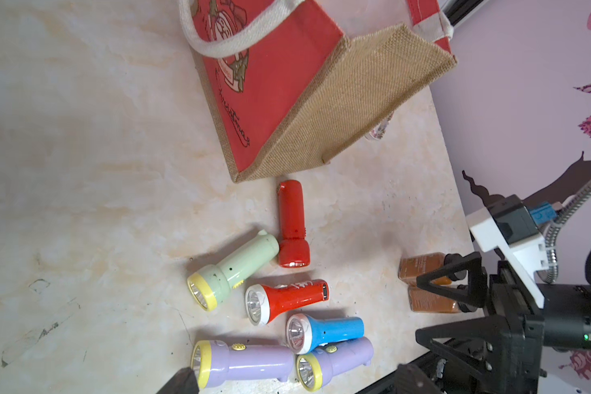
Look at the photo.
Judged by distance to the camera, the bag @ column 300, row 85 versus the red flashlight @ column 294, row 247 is closer.
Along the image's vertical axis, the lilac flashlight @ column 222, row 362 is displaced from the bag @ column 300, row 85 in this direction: down.
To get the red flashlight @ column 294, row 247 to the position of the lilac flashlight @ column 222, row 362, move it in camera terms 8.0 cm to the left, 11.2 cm down and 8.2 cm back.
